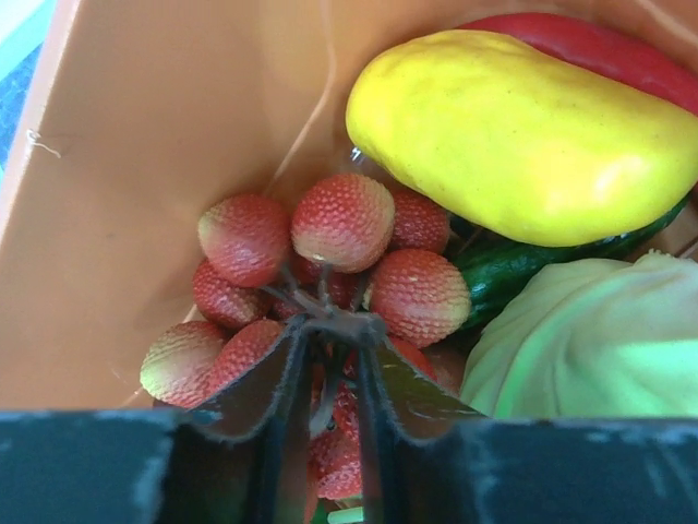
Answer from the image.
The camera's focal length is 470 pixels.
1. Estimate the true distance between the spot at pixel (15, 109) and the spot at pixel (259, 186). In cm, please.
29.8 centimetres.
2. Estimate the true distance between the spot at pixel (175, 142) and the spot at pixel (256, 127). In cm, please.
3.3 centimetres.
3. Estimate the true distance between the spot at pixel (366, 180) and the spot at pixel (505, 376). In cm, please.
8.3 centimetres.
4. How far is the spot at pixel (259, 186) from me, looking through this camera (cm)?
19.8 centimetres.
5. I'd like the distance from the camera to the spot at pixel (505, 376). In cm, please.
13.7 centimetres.
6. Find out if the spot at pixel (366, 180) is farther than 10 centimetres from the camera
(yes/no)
Yes.
